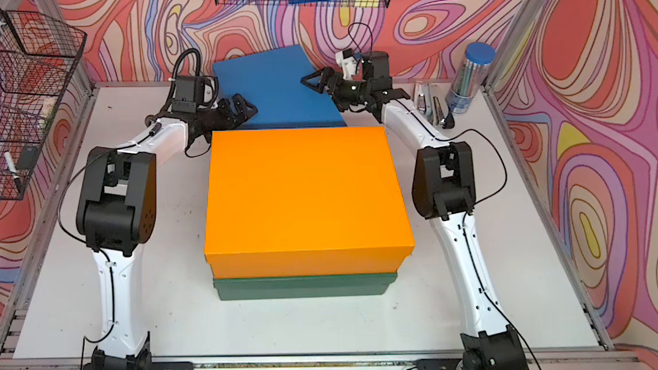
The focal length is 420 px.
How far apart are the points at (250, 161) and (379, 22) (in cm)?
58.3
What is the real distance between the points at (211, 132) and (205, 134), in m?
0.016
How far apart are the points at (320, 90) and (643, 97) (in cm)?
60.6
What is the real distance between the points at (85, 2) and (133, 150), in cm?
62.1
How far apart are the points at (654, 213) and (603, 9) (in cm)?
39.8
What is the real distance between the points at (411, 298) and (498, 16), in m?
0.749
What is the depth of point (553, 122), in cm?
100.0
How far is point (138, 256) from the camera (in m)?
0.587
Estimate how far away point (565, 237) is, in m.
0.962
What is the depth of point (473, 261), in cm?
70.0
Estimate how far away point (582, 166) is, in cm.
89.1
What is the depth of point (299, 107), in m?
1.026
